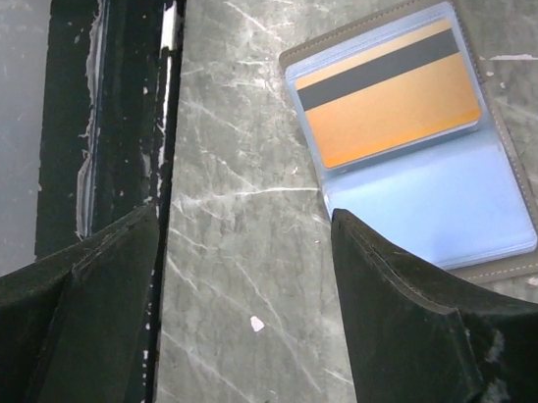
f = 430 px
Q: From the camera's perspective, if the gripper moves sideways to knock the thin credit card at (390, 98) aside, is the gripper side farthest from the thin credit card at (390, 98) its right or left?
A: Left
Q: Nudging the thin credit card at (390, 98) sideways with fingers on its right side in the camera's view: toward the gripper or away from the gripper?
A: Toward the gripper
